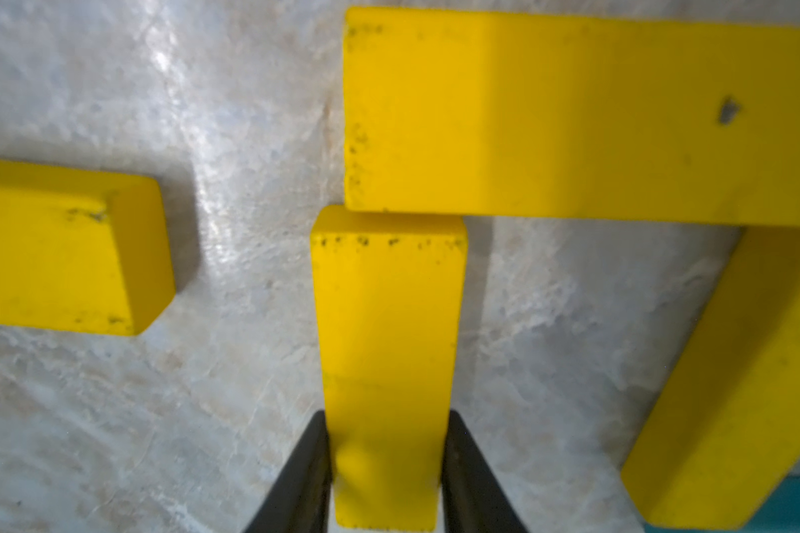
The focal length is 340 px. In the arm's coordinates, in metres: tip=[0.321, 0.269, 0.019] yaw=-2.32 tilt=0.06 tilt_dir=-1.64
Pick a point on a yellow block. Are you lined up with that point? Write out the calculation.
Yellow block: pixel (52, 253)
Going straight down, the gripper lands at: (393, 429)
Gap right in the image: about -0.065 m
Gap up in the image: about 0.055 m
Image right, in the arm's axes = (cos(yaw), sin(yaw)) = (cos(-2.32), sin(-2.32)) = (-0.681, -0.732)
Image up, in the arm's axes = (-sin(yaw), cos(yaw)) = (0.732, -0.681)
Move = gap right * image right + gap up * image up = -0.065 * (-0.681, -0.732) + 0.055 * (0.732, -0.681) = (0.085, 0.010) m
Goal = tip + move = (0.321, 0.269) + (0.085, 0.010) = (0.406, 0.279) m
Length of the move = sqrt(0.085^2 + 0.010^2) = 0.086 m
Lined up (within 0.02 m)? 0.086 >= 0.02, so no
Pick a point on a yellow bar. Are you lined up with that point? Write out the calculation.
Yellow bar: pixel (506, 114)
Going straight down, the gripper lands at: (393, 429)
Gap right in the image: about 0.017 m
Gap up in the image: about 0.080 m
Image right, in the arm's axes = (cos(yaw), sin(yaw)) = (cos(-2.32), sin(-2.32)) = (-0.681, -0.732)
Image up, in the arm's axes = (-sin(yaw), cos(yaw)) = (0.732, -0.681)
Move = gap right * image right + gap up * image up = 0.017 * (-0.681, -0.732) + 0.080 * (0.732, -0.681) = (0.047, -0.067) m
Goal = tip + move = (0.321, 0.269) + (0.047, -0.067) = (0.368, 0.202) m
Length of the move = sqrt(0.047^2 + (-0.067)^2) = 0.082 m
Lined up (within 0.02 m)? 0.082 >= 0.02, so no
